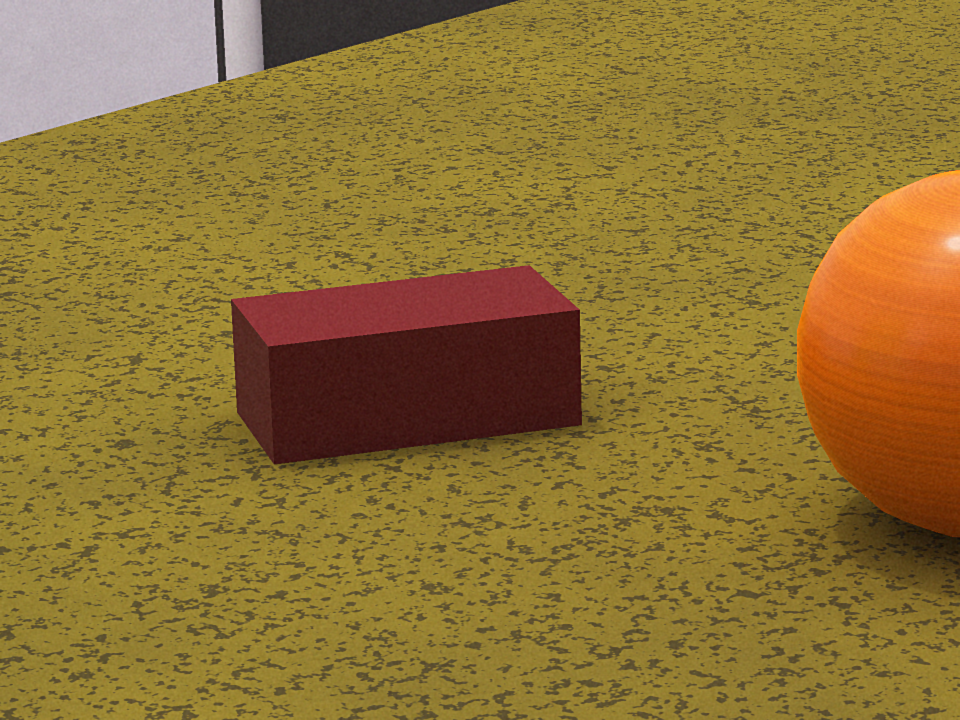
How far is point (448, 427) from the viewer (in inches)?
24.92

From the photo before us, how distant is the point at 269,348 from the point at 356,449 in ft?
0.093

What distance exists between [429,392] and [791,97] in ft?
0.969

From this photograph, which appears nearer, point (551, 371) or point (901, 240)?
point (901, 240)

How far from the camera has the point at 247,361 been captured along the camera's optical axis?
2.093 ft

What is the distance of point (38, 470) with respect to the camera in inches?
24.61

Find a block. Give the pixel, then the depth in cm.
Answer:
[406, 363], 62.6 cm

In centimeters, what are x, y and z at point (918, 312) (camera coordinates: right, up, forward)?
(7.5, 0.8, 54.6)

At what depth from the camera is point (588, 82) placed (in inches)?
36.23

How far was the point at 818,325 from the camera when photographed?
564 mm

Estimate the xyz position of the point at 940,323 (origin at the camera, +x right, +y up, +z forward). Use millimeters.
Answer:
(78, 6, 544)

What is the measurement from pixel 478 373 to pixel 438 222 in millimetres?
158

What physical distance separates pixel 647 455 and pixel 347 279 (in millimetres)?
139

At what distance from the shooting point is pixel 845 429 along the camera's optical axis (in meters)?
0.560

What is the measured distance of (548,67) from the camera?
3.082ft

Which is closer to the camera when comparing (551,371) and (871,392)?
(871,392)

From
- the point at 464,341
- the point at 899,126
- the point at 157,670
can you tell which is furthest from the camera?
the point at 899,126

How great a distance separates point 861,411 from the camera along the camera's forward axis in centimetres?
55.4
